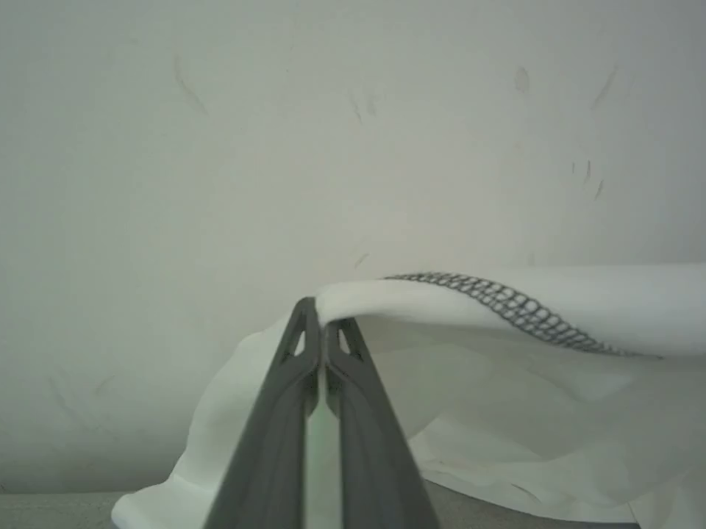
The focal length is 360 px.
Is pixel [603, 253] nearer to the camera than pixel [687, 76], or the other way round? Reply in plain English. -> Pixel [687, 76] is closer.
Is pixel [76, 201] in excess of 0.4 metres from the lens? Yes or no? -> no
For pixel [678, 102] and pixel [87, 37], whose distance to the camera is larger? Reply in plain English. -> Pixel [678, 102] is deeper.
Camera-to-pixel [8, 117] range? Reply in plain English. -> It's roughly 0.180 metres from the lens.
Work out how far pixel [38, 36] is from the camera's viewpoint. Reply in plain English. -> I'd estimate 0.163 metres.
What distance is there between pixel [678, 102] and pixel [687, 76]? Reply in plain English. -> Close to 0.016 metres.
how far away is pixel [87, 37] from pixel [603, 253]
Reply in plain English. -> Roughly 0.361 metres.
